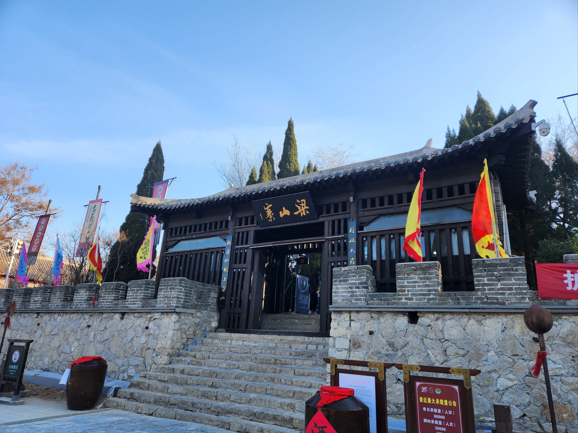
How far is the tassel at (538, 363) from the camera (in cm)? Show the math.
Opposite edges: (545, 350), (535, 377)
Actual size: about 40.1 cm
Size in the image = sqrt((545 - 535)^2 + (377 - 350)^2) = 29 px
Focal length: about 380 px
Distance from the camera = focal length * actual size / size in the image = 380 * 40.1 / 29 = 525.4 cm
